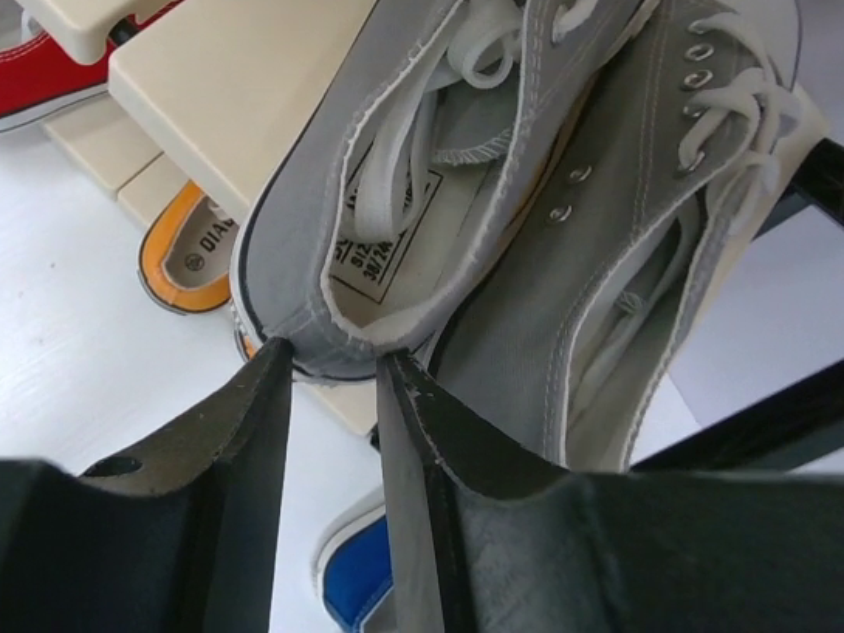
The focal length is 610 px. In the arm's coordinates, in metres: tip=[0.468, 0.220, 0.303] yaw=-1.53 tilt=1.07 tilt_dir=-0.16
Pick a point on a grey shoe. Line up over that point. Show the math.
Grey shoe: at (384, 215)
Going straight down, the gripper lands at: (333, 349)
Error right in the picture ≈ 0.018 m
Error up in the picture ≈ 0.037 m
Picture right, in the arm's axes = (cos(yaw), sin(yaw)) = (cos(-1.53), sin(-1.53)) = (0.041, -0.999)
Picture up, in the arm's axes = (-sin(yaw), cos(yaw)) = (0.999, 0.041)
Move = error right · picture right + error up · picture up = 0.018 · (0.041, -0.999) + 0.037 · (0.999, 0.041) = (0.038, -0.016) m
Goal = tip + move = (0.468, 0.220) + (0.038, -0.016) = (0.506, 0.204) m
Length of the move = √(0.038² + (-0.016)²) = 0.041 m
Already lined up (within 0.02 m)? 0.041 ≥ 0.02, so no
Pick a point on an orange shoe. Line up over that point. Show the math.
Orange shoe: at (185, 253)
Going straight down, the gripper lands at: (333, 349)
Error right in the picture ≈ -0.019 m
Error up in the picture ≈ 0.056 m
Picture right, in the arm's axes = (cos(yaw), sin(yaw)) = (cos(-1.53), sin(-1.53)) = (0.041, -0.999)
Picture up, in the arm's axes = (-sin(yaw), cos(yaw)) = (0.999, 0.041)
Move = error right · picture right + error up · picture up = -0.019 · (0.041, -0.999) + 0.056 · (0.999, 0.041) = (0.055, 0.021) m
Goal = tip + move = (0.468, 0.220) + (0.055, 0.021) = (0.523, 0.241) m
Length of the move = √(0.055² + 0.021²) = 0.059 m
Already lined up (within 0.02 m)? 0.059 ≥ 0.02, so no
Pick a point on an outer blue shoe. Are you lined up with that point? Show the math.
Outer blue shoe: at (353, 574)
Going straight down, the gripper lands at: (333, 349)
Error right in the picture ≈ 0.097 m
Error up in the picture ≈ -0.134 m
Picture right, in the arm's axes = (cos(yaw), sin(yaw)) = (cos(-1.53), sin(-1.53)) = (0.041, -0.999)
Picture up, in the arm's axes = (-sin(yaw), cos(yaw)) = (0.999, 0.041)
Move = error right · picture right + error up · picture up = 0.097 · (0.041, -0.999) + (-0.134) · (0.999, 0.041) = (-0.130, -0.102) m
Goal = tip + move = (0.468, 0.220) + (-0.130, -0.102) = (0.338, 0.118) m
Length of the move = √((-0.130)² + (-0.102)²) = 0.165 m
Lined up (within 0.02 m)? 0.165 ≥ 0.02, so no
